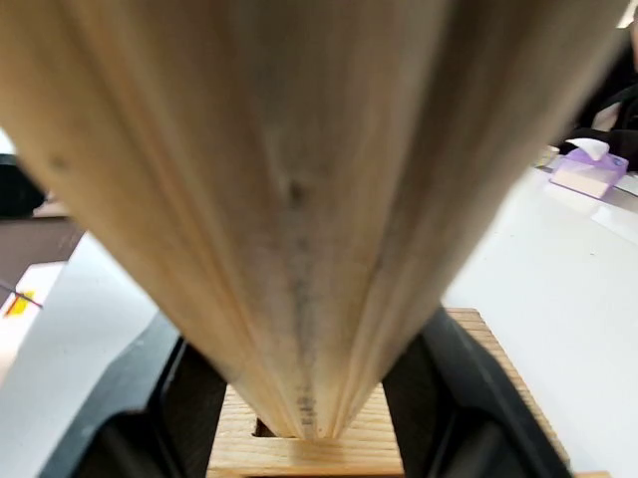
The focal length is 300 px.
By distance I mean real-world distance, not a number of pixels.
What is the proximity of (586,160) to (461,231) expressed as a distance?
2.580 ft

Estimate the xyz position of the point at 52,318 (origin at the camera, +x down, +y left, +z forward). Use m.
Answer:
(0.057, 0.239, 0.279)

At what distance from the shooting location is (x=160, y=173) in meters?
0.039

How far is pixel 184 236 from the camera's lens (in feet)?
0.147

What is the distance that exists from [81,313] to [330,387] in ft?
1.012

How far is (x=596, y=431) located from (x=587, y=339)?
110 mm

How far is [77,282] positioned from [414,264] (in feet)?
1.227

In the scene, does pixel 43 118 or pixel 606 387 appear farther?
pixel 606 387

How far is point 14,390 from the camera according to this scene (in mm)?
223

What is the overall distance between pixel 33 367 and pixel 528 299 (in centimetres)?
48.6

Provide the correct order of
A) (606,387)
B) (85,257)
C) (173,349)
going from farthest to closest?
(85,257), (606,387), (173,349)

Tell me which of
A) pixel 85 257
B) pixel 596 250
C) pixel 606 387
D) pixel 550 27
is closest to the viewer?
pixel 550 27

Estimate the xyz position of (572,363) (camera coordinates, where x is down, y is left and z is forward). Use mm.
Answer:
(100, -243, 281)

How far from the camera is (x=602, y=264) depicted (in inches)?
16.30

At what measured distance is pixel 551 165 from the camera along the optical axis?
0.715 metres

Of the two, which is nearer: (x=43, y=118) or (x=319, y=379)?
(x=43, y=118)

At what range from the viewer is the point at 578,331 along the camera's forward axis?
1.032ft

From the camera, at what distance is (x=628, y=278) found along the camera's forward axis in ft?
1.290

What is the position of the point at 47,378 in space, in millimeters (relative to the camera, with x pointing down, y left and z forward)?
(96, 206, 233)

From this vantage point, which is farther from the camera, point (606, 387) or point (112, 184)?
point (606, 387)

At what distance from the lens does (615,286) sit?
37.8cm

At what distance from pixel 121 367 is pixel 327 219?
0.172ft

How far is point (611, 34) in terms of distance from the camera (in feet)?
0.110
